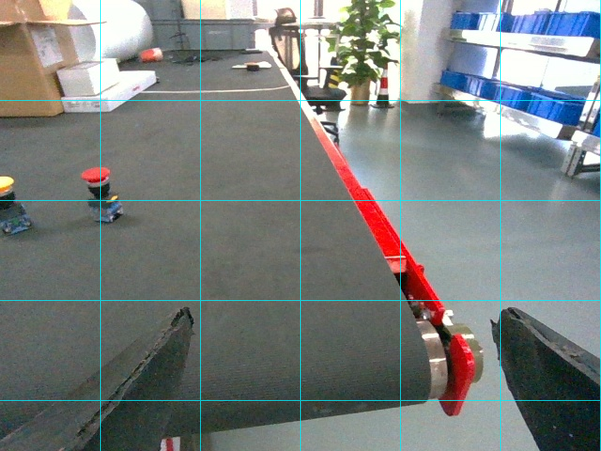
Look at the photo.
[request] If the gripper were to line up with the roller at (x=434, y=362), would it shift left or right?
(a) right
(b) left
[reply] a
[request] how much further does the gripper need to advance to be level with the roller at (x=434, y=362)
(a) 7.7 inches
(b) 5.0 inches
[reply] a
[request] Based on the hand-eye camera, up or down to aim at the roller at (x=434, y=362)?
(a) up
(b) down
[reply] b
